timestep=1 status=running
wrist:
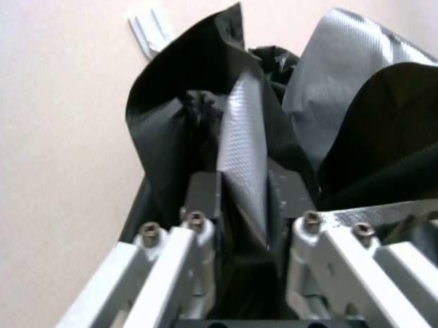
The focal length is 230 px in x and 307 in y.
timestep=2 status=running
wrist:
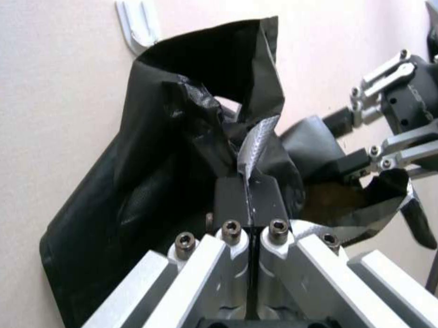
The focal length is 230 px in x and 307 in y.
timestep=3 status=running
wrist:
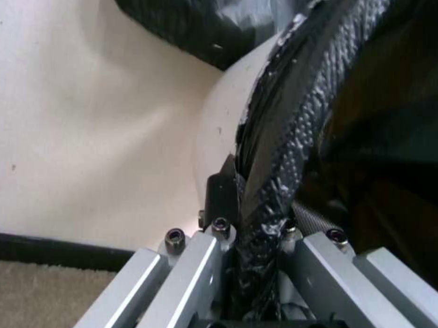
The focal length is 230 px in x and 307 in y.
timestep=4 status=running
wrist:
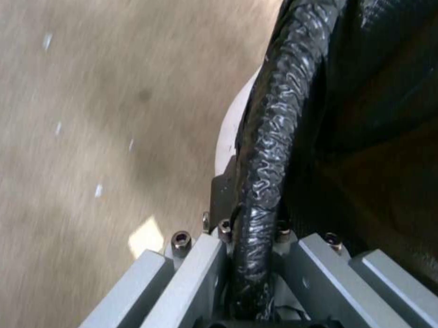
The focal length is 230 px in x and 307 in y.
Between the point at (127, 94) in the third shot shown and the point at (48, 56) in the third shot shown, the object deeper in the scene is the point at (127, 94) in the third shot shown.
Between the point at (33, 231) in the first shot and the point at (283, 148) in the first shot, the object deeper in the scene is the point at (33, 231) in the first shot.
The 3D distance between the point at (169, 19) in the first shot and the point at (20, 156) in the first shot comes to 187 mm.
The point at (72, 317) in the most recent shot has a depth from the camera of 288 mm.
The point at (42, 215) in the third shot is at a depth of 385 mm.
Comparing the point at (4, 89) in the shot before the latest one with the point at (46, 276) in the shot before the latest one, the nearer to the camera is the point at (4, 89) in the shot before the latest one.
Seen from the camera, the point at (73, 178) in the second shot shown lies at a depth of 217 mm.
